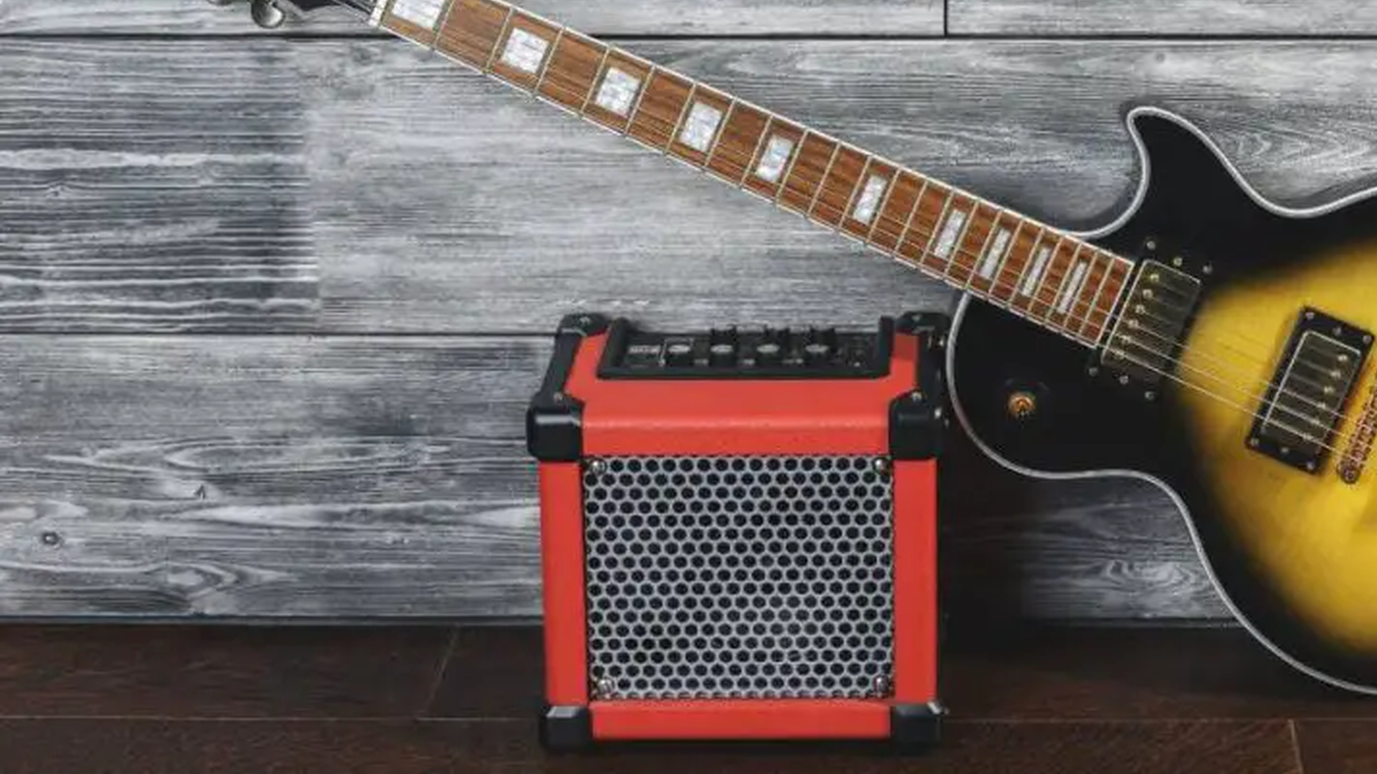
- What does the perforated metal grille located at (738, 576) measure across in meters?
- 0.17 m
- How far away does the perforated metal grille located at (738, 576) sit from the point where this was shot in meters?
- 1.49 m
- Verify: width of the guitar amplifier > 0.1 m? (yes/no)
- yes
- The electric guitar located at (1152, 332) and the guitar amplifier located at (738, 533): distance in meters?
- 0.27 m
